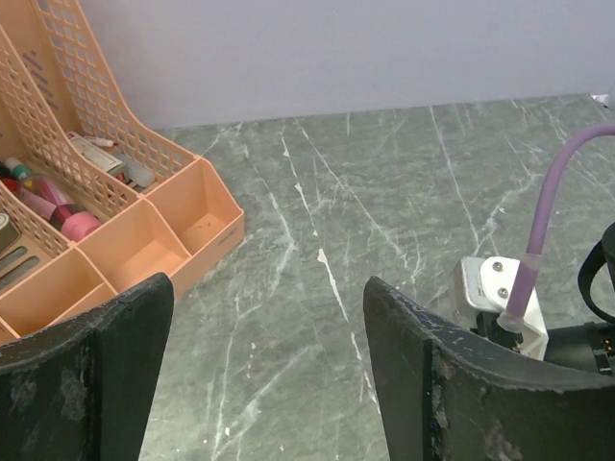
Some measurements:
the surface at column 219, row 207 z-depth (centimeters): 49.0
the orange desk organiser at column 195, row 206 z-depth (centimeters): 48.5
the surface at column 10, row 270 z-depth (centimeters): 43.2
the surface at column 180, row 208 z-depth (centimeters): 46.4
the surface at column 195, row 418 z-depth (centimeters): 35.7
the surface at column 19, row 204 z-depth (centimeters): 38.9
